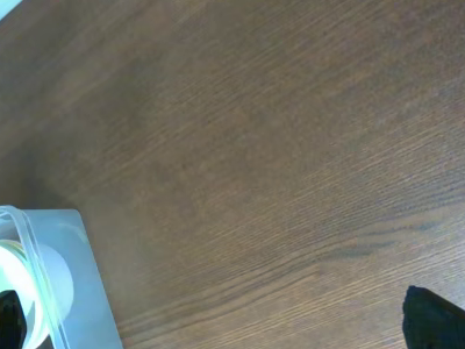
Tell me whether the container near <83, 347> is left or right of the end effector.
left
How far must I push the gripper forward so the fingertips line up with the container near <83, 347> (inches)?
6.8 inches
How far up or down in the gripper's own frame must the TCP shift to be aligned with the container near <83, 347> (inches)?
8.5 inches down
